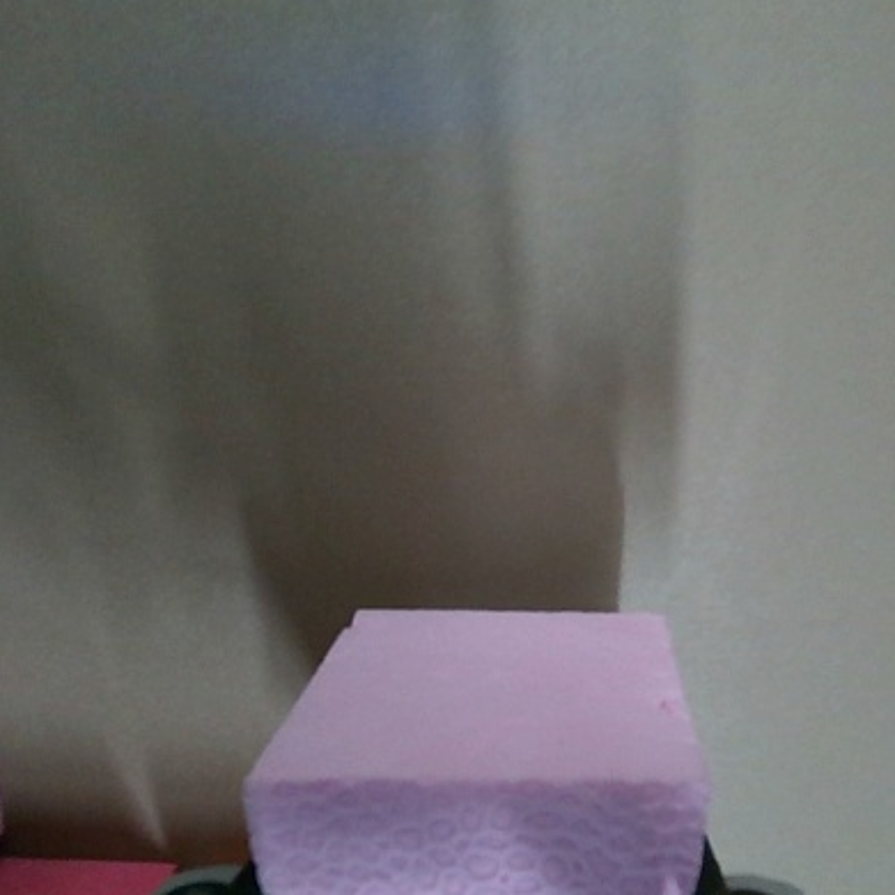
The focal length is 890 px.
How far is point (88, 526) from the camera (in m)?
0.177
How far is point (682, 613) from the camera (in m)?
0.199
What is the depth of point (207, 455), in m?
0.175
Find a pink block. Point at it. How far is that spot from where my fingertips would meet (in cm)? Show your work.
Where the fingertips would meet: at (497, 855), depth ≈ 16.4 cm
Pink block: at (478, 802), depth ≈ 11.5 cm
Forward = object depth − fingertip depth = 11.5 − 16.4 = -4.9 cm
Right of the fingertips ≈ 0.1 cm
Down from the fingertips ≈ -2.6 cm
Straight-line distance = √(forward² + right² + down²) = √((-4.9)² + 0.1² + (-2.6)²) = 5.5 cm
